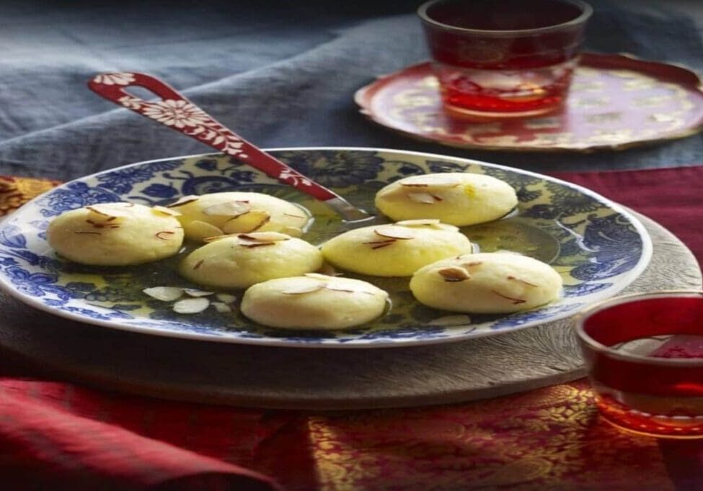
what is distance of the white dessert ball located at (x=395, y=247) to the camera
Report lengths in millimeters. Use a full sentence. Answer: The z-distance from the camera to the white dessert ball located at (x=395, y=247) is 741 millimeters.
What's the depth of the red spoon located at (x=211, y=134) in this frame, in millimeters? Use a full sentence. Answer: Looking through the camera, the red spoon located at (x=211, y=134) is about 868 millimeters away.
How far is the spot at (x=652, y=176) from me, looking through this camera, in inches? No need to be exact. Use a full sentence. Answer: The spot at (x=652, y=176) is at a depth of 36 inches.
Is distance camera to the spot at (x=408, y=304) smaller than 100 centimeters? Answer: Yes
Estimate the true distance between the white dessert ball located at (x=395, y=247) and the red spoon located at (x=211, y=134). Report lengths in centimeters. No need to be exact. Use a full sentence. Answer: Measured point to point, the white dessert ball located at (x=395, y=247) and the red spoon located at (x=211, y=134) are 16 centimeters apart.
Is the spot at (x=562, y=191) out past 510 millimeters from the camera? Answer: Yes
